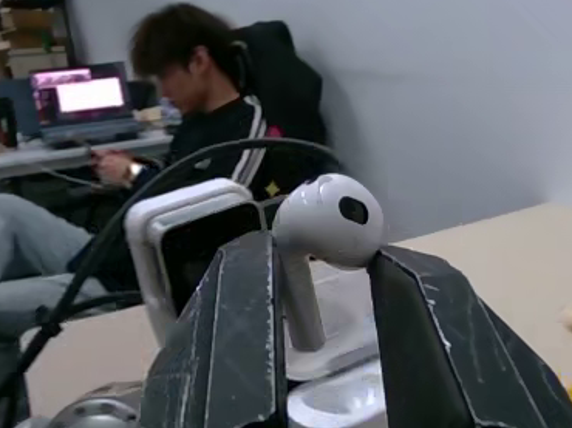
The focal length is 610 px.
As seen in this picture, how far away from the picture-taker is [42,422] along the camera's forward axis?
27.5cm

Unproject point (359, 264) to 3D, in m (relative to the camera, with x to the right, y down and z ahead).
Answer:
(0.012, 0.008, 0.099)

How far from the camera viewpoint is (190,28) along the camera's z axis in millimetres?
1372

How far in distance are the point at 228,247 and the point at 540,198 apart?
933 mm

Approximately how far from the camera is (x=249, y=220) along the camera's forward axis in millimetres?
240

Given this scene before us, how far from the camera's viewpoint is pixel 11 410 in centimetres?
28.4

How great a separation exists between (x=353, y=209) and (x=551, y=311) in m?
0.57

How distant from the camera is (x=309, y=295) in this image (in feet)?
0.40

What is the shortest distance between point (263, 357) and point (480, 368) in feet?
0.08

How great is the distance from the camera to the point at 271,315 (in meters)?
0.07

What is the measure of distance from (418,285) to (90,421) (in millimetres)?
229

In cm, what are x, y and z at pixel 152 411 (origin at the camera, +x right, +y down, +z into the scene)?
(-1.3, 1.9, 6.0)

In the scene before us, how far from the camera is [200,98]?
1.41 metres

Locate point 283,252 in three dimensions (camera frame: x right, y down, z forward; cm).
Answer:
(0.0, 0.7, 10.4)

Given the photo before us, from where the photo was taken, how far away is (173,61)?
54.19 inches

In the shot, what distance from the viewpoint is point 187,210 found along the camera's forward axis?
226 mm
